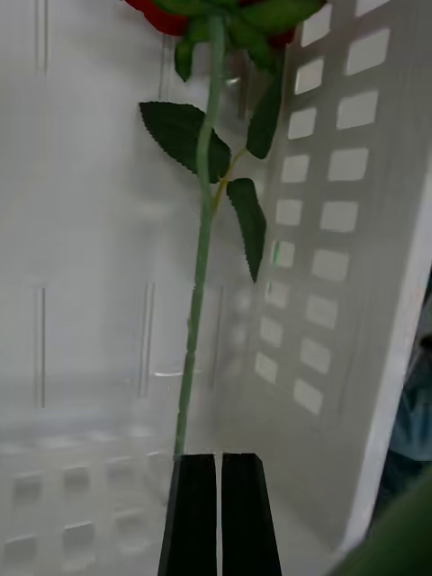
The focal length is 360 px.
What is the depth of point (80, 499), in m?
0.20
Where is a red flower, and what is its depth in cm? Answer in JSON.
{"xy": [171, 24], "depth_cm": 16.8}
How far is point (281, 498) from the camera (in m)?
0.20
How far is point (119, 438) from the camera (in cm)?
22.8
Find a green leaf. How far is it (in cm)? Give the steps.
Location: (252, 222)
Opposite edges: (238, 179), (261, 259)
Apparent size = sqrt((261 - 238)**2 + (259 - 179)**2) = 83 px
Actual size ~ 5.0 cm
Depth = focal length * actual size / apparent size = 360 * 5.0 / 83 = 21.7 cm
